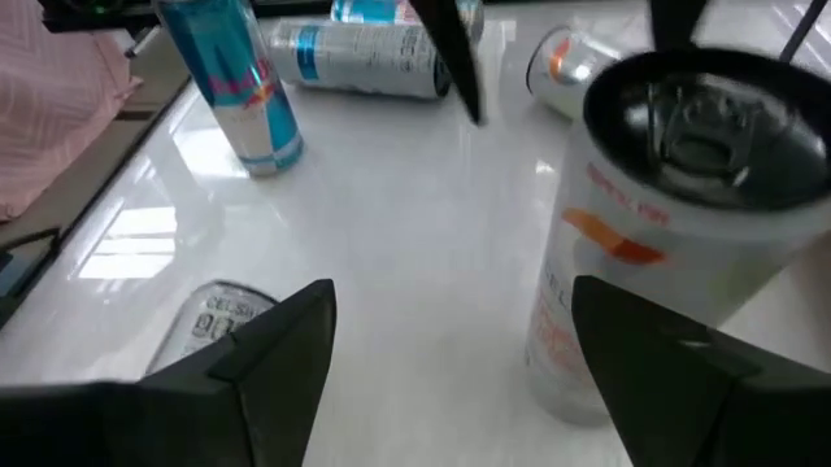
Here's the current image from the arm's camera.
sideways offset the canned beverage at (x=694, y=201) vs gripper 4.7 centimetres to the right
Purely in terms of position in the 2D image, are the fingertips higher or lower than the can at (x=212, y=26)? lower
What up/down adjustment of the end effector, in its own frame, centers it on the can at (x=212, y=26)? 8.1 centimetres up
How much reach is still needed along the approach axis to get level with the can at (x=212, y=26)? approx. 17.0 centimetres
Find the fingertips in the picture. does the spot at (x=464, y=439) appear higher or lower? lower
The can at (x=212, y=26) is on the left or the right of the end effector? left
